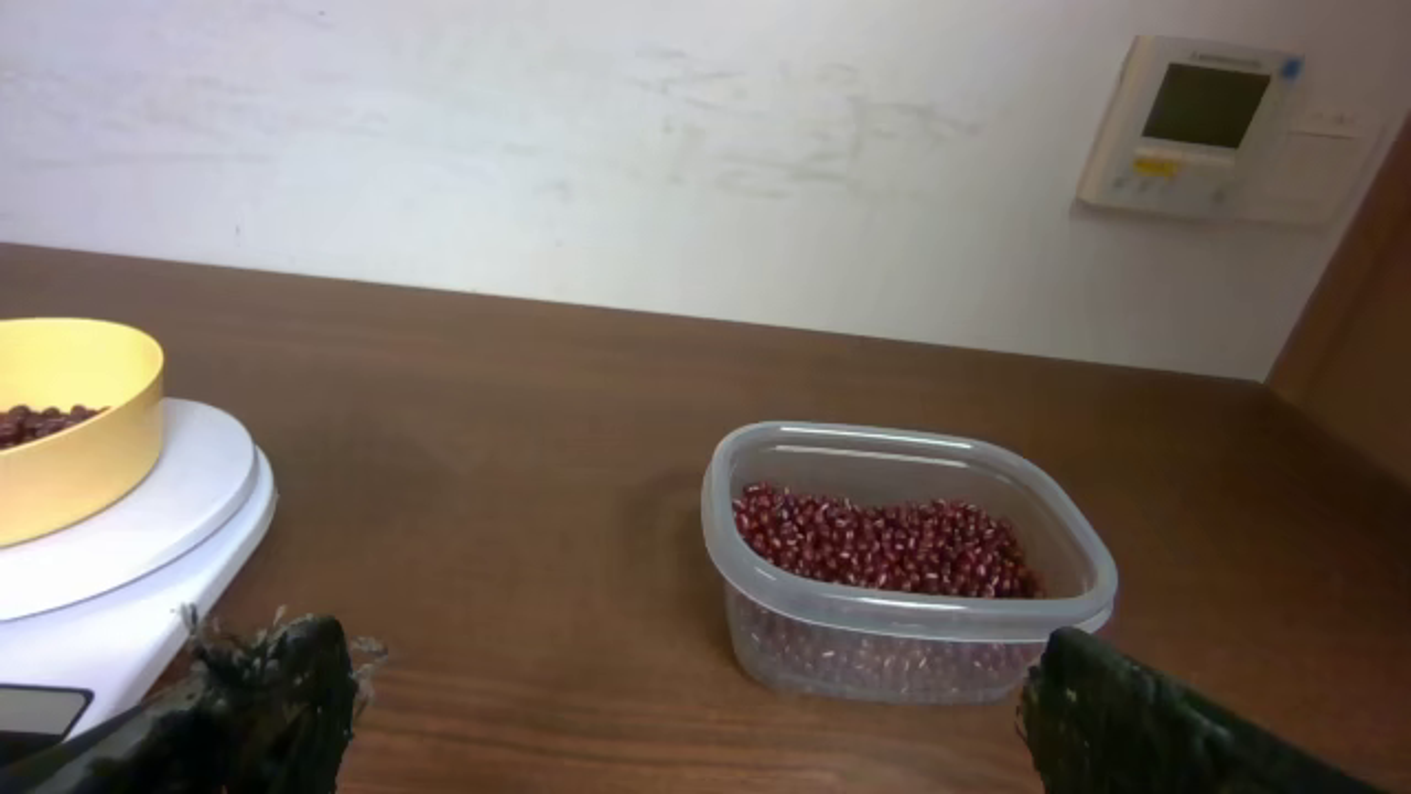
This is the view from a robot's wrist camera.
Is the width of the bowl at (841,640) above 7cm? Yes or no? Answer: Yes
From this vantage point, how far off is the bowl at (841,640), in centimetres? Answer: 26.4cm
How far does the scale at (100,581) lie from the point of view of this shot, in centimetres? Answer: 26.2cm
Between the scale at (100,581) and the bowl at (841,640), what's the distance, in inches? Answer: 10.8in
